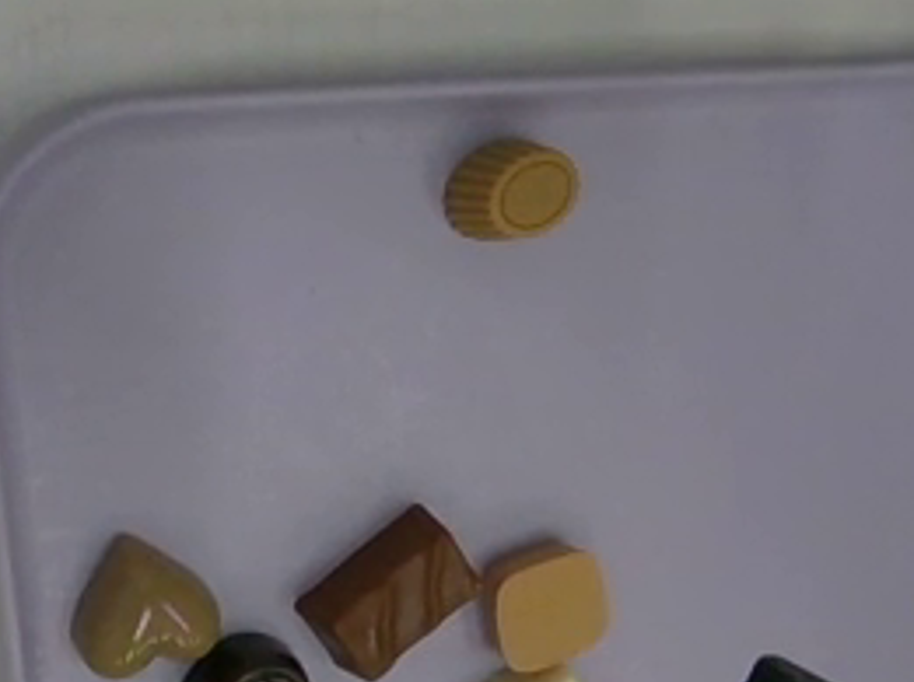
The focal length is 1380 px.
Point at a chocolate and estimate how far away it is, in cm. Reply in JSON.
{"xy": [407, 578], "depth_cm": 28.5}
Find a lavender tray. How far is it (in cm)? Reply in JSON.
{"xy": [828, 351], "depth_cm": 33.0}
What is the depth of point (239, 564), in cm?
28.5
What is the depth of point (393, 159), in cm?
27.4
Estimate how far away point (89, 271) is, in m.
0.26
